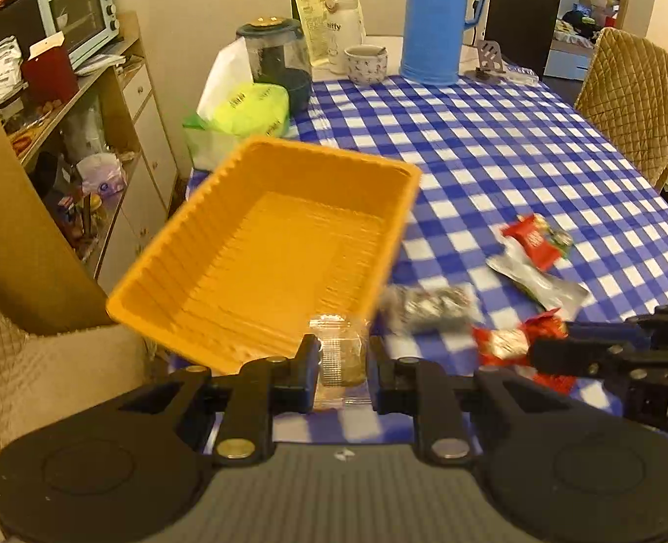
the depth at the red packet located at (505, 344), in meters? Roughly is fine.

0.28 meters

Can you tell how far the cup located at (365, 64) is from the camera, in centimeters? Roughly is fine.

61 centimeters

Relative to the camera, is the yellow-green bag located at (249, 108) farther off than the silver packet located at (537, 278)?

yes

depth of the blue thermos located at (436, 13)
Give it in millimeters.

556 millimeters

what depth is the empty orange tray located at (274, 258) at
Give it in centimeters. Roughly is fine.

38 centimeters

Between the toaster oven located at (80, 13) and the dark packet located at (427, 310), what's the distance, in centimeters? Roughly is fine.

129 centimeters

